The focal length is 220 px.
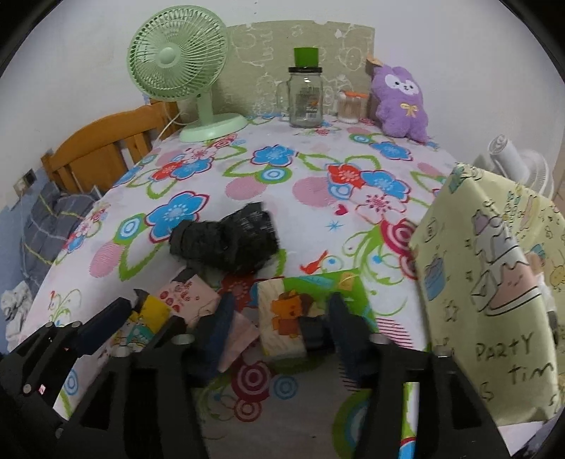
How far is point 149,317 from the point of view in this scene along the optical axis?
0.12 meters

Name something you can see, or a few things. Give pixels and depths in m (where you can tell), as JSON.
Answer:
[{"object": "yellow paper bag", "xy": [494, 282]}, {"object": "pink tissue pack", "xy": [192, 293], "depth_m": 0.155}, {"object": "black crumpled bag", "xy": [229, 244], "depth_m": 0.156}, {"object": "green tissue pack", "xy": [304, 303], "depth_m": 0.124}]

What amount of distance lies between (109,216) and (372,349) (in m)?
0.36

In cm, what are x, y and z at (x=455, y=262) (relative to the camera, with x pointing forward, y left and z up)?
(10.0, -10.5, -1.2)

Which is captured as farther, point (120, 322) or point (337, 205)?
point (337, 205)

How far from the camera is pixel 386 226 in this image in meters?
0.21

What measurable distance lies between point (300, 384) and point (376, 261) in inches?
4.72

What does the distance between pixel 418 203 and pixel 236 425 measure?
0.29 m

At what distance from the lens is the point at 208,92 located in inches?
15.56

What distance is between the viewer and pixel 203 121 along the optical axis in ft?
1.44

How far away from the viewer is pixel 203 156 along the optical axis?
356 millimetres

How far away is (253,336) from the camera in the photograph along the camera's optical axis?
136 mm

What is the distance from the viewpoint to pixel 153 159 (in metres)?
0.39

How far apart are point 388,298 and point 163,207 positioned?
0.27m

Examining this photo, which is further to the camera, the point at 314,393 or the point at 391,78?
the point at 391,78

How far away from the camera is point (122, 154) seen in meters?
0.62

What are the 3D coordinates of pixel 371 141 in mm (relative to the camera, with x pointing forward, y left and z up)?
(373, -180, 201)

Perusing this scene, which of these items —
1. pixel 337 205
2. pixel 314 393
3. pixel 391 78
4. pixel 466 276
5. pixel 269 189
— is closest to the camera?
pixel 466 276
